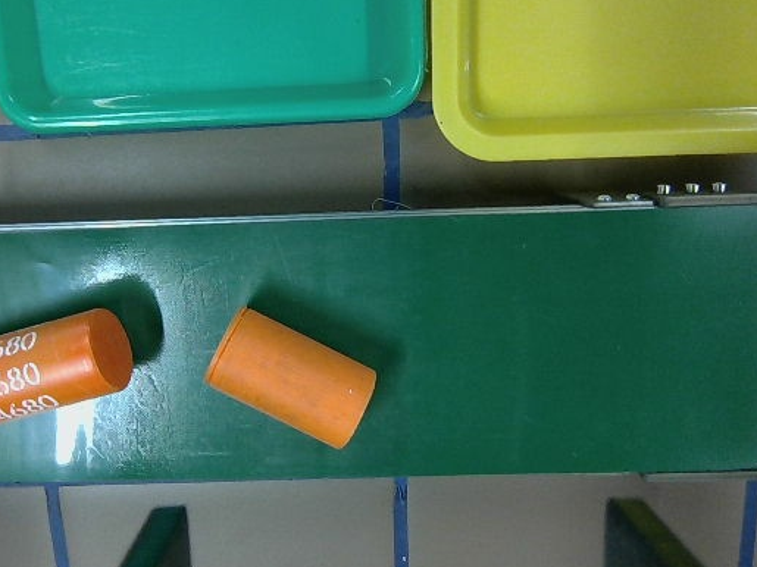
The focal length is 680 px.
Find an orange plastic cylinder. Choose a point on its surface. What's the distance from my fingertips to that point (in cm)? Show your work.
Where the fingertips would meet: at (392, 517), depth ≈ 16.0 cm
Orange plastic cylinder: at (66, 360), depth ≈ 35.2 cm
Forward = object depth − fingertip depth = 35.2 − 16.0 = 19.2 cm
Right of the fingertips ≈ -15.3 cm
Down from the fingertips ≈ -1.2 cm
Total distance = √(forward² + right² + down²) = √(19.2² + (-15.3)² + (-1.2)²) = 24.6 cm
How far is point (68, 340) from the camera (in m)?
0.35
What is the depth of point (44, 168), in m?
0.43
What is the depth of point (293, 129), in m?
0.42
